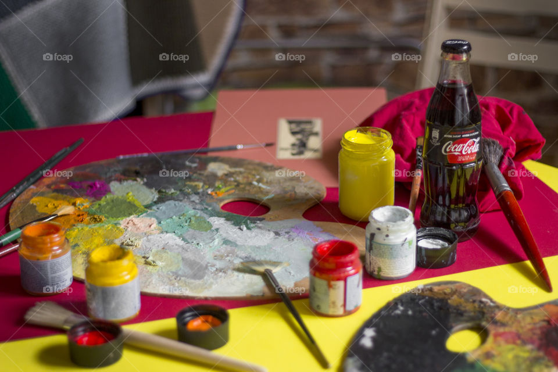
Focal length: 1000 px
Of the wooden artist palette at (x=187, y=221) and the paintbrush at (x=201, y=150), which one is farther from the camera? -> The paintbrush.
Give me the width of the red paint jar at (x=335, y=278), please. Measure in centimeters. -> 4.4 centimeters.
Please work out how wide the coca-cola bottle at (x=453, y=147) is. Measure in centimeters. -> 5.4 centimeters.
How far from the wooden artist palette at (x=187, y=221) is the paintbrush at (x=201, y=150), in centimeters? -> 17.7 centimeters.
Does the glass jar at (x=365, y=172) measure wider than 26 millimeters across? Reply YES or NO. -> YES.
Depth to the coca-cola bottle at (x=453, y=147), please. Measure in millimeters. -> 936 millimeters.
